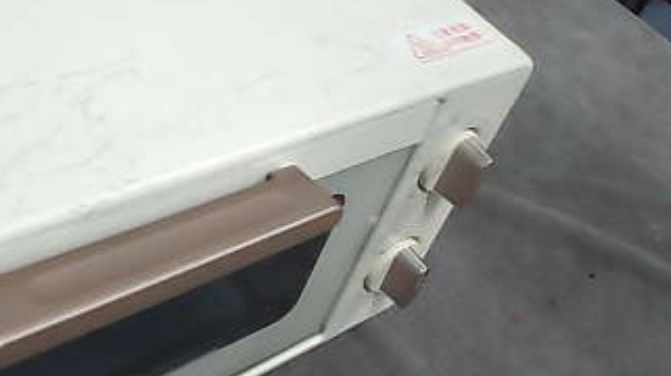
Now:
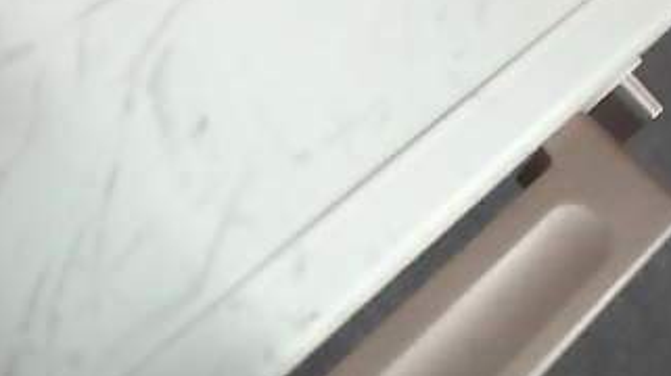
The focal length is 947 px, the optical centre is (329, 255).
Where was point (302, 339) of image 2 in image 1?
[129, 187]
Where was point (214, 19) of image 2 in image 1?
[114, 87]
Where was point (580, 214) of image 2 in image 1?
[283, 197]
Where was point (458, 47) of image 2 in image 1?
[224, 114]
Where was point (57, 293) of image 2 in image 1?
[28, 152]
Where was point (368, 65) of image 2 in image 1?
[180, 112]
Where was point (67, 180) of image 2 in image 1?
[41, 122]
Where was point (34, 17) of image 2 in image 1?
[39, 74]
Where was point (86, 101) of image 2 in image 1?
[54, 101]
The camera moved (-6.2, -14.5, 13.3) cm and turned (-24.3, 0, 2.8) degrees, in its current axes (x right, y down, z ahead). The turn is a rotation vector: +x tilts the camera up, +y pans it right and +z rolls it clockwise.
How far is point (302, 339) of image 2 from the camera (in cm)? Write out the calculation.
In image 1: (129, 187)
Lens distortion: small
Corrected for the turn = (129, 187) rotated by (24.3, 0, -2.8) degrees = (88, -245)
Disparity in y = -245 - 339 = -584 px
Pixels from centre = -245 - 255 = -500 px
Depth = (focal length * move down - pixels from centre * move ahead) / disparity = (947 * (-14.5) - (-500) * 13.3) / (-584) = (-13731.5 - (-6650)) / (-584) = -7081.5 / (-584) = 12.1 cm
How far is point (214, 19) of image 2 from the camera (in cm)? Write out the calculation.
In image 1: (114, 87)
Lens distortion: small
Corrected for the turn = (114, 87) rotated by (24.3, 0, -2.8) degrees = (53, -378)
Disparity in y = -378 - 19 = -397 px
Pixels from centre = -378 - 255 = -633 px
Depth = (focal length * move down - pixels from centre * move ahead) / disparity = (947 * (-14.5) - (-633) * 13.3) / (-397) = (-13731.5 - (-8418.9)) / (-397) = -5312.6 / (-397) = 13.4 cm
